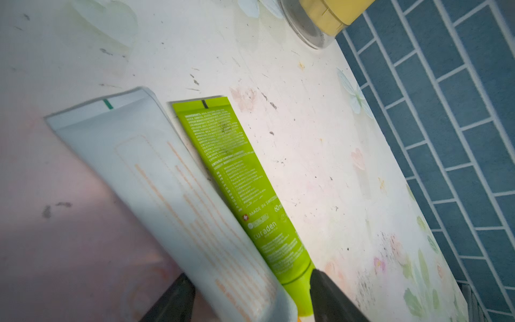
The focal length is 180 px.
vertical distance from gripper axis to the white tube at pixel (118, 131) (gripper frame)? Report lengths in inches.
2.4 inches up
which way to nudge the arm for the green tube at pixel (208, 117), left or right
left
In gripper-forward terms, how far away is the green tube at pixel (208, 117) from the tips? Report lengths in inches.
about 2.8 inches
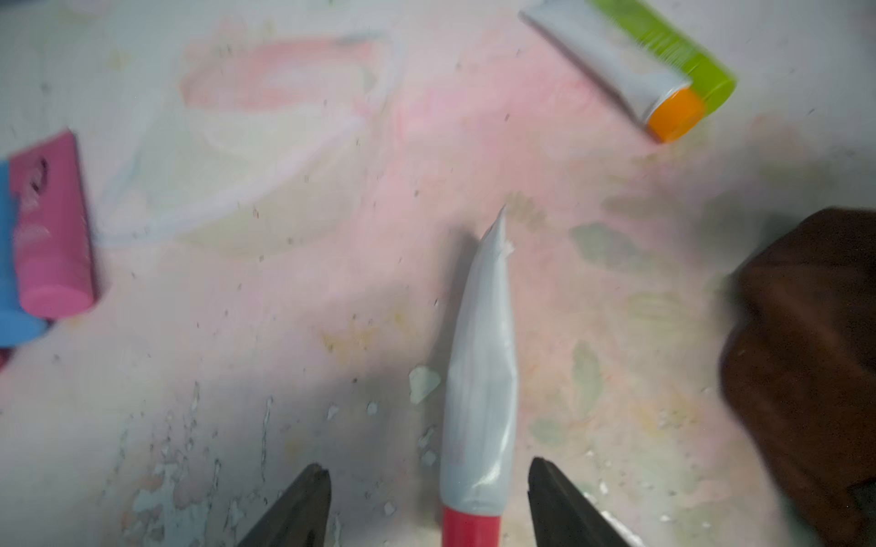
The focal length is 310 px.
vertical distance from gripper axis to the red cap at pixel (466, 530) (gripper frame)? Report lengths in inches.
2.6 inches down
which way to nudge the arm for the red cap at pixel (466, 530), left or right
right
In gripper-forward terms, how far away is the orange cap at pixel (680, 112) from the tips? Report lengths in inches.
about 6.8 inches
